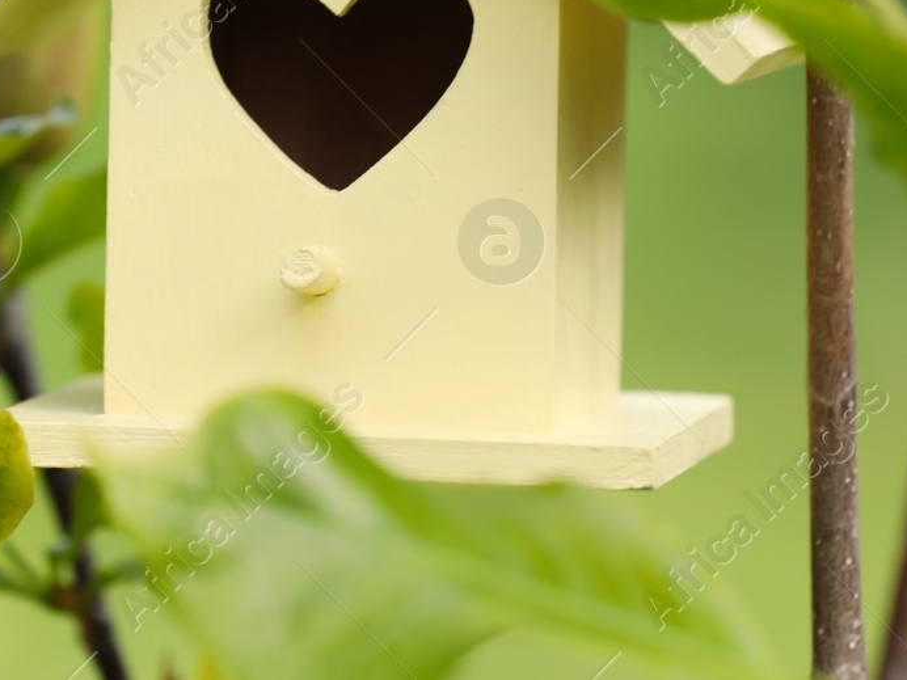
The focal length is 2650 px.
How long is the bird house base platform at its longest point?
Around 4.6 inches
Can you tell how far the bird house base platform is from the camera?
Around 17.4 inches
